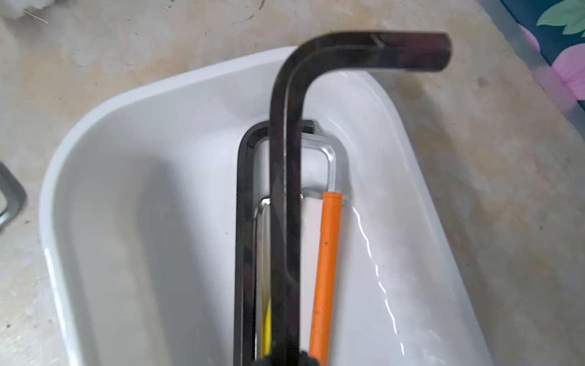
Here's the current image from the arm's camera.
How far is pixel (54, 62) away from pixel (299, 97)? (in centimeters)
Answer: About 20.7 cm.
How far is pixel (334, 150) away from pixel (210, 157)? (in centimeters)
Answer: About 7.8 cm.
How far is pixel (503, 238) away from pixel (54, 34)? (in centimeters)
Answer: About 32.2 cm.
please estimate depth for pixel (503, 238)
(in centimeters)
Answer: About 23.9 cm.
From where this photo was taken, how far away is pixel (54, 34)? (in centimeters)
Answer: About 20.8 cm.
